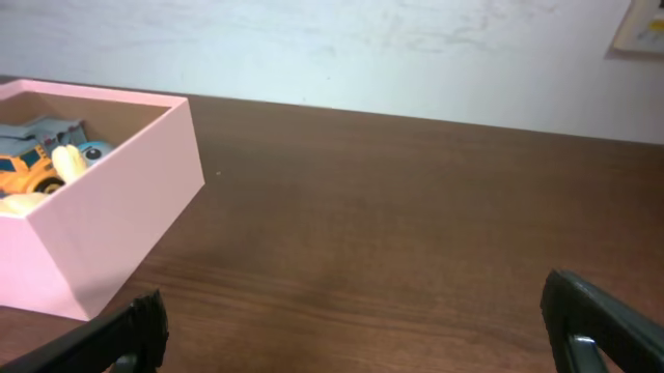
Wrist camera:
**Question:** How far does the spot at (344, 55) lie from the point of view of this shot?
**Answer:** 21.5in

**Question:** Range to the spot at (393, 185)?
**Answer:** 16.2in

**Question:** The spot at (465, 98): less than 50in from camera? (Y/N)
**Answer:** Y

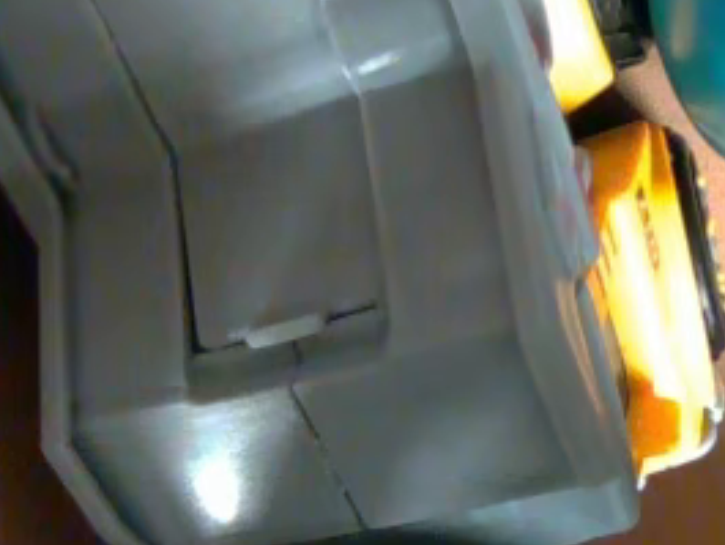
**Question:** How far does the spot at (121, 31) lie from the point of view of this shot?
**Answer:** 3.1in

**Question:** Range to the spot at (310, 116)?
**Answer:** 3.0in

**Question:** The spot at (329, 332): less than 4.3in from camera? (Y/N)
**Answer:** Y

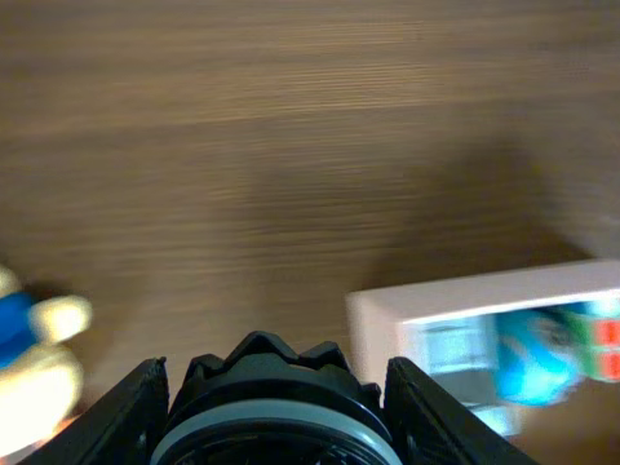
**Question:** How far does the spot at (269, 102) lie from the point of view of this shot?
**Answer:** 11.5in

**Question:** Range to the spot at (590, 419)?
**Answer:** 12.4in

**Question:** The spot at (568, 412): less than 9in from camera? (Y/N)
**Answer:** N

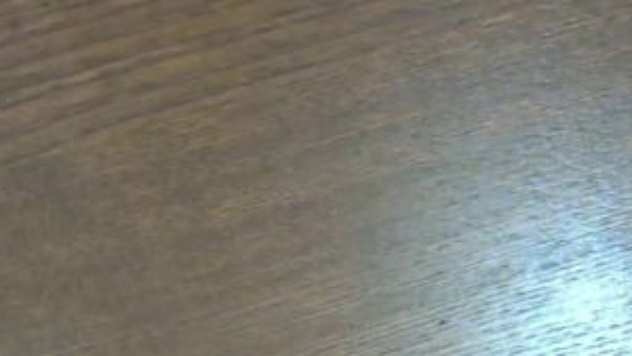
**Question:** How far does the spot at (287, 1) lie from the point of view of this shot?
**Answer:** 7.2in

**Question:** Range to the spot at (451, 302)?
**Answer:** 8.6in

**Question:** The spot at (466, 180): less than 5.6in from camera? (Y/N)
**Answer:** N

